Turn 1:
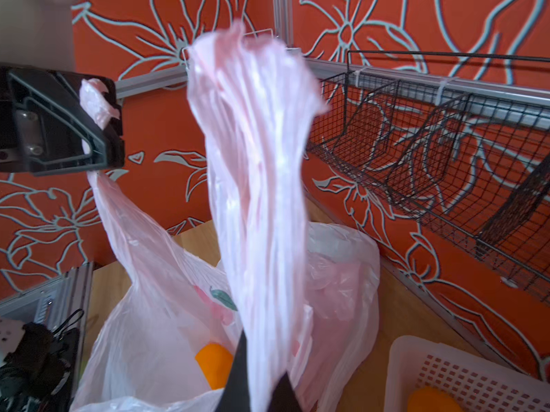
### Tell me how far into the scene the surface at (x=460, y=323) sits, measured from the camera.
508 mm

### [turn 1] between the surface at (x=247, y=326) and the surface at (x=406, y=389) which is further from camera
the surface at (x=406, y=389)

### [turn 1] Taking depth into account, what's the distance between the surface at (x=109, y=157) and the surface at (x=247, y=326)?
139 mm

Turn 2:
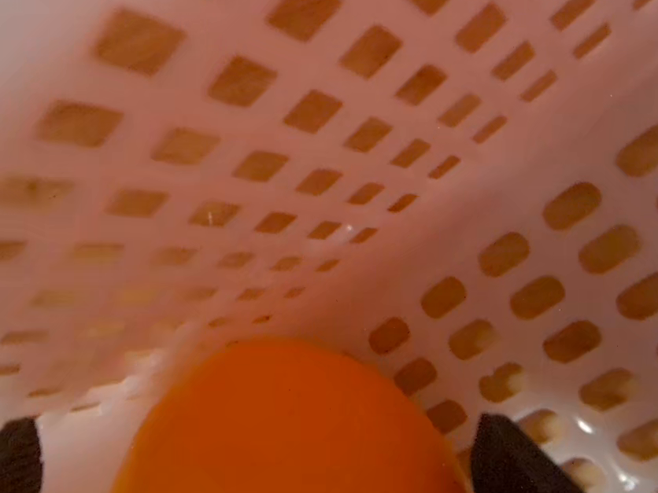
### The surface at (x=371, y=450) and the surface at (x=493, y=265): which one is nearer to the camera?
the surface at (x=371, y=450)

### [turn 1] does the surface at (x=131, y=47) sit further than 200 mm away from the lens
yes

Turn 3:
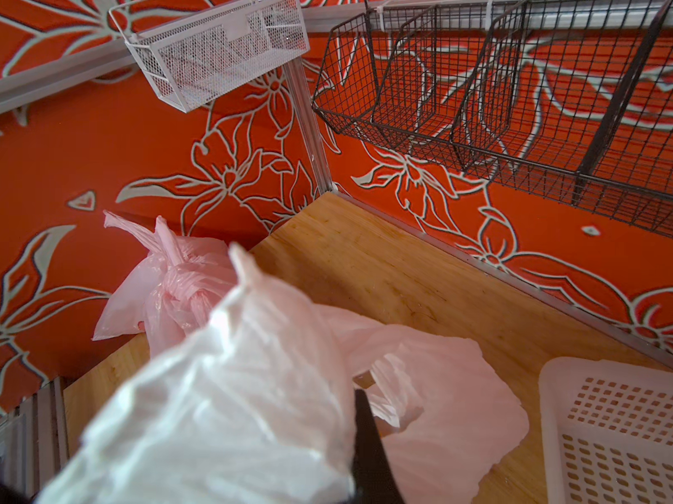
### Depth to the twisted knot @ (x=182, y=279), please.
378 mm

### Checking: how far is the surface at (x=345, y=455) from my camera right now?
69 mm

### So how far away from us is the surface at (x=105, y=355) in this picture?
662 mm

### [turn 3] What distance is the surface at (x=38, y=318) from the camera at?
556 mm

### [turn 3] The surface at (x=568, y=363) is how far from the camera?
316 mm

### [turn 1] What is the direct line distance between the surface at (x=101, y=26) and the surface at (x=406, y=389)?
845 mm

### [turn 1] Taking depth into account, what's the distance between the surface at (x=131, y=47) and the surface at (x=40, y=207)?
447 mm

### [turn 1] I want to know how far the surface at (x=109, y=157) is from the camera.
146 mm

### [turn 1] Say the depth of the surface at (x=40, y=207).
556 mm

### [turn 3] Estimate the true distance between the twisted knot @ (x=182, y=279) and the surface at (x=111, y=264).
337 mm

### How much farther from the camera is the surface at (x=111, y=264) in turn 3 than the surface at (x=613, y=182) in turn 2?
487 mm

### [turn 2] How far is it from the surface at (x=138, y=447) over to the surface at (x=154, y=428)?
5 mm

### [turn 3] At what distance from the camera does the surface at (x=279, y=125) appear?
712 mm

